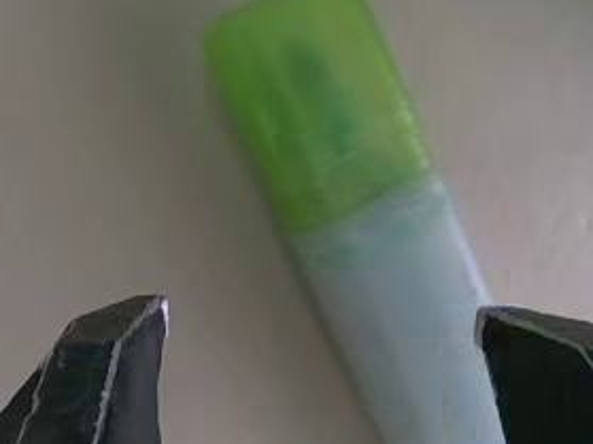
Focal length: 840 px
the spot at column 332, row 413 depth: 5 inches.
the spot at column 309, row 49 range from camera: 5 inches.
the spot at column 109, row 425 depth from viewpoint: 3 inches.
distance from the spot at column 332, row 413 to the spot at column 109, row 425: 3 inches.
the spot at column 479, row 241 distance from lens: 6 inches.
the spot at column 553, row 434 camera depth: 3 inches.
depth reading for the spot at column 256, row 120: 5 inches.
